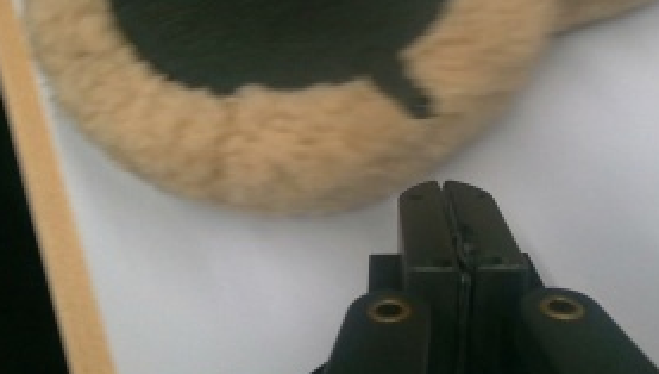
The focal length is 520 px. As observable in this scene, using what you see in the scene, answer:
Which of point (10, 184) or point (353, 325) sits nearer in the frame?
point (353, 325)

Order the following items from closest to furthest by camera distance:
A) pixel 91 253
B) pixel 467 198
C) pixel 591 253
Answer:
pixel 467 198, pixel 591 253, pixel 91 253

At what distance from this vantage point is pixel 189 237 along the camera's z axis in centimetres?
14.8

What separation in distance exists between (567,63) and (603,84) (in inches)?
0.47

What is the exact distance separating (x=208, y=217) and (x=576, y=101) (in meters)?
0.109

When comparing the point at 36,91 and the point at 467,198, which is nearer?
the point at 467,198

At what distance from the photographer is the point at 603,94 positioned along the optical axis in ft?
0.455

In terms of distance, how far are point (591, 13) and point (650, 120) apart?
0.118 ft

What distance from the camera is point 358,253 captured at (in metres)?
0.123

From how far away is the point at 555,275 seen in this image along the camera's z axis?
126 millimetres

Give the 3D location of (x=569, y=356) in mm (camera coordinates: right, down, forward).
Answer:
(29, 20, 58)

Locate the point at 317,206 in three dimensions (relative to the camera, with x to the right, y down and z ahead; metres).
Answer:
(-0.002, 0.005, 0.125)

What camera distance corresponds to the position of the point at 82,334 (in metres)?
0.144

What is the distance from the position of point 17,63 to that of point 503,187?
153mm

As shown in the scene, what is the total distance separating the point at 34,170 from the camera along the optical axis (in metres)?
0.162

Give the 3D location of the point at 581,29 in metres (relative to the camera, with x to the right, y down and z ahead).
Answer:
(0.076, -0.047, 0.147)

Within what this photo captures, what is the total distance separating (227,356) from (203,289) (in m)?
0.019

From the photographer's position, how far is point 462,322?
0.254 ft

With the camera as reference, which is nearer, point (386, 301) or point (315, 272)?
point (386, 301)

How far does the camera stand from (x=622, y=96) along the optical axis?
0.137 metres

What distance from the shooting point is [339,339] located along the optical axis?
0.067 metres

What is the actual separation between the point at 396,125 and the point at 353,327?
0.072 metres

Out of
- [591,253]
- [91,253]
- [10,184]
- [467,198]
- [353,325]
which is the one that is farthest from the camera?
[10,184]
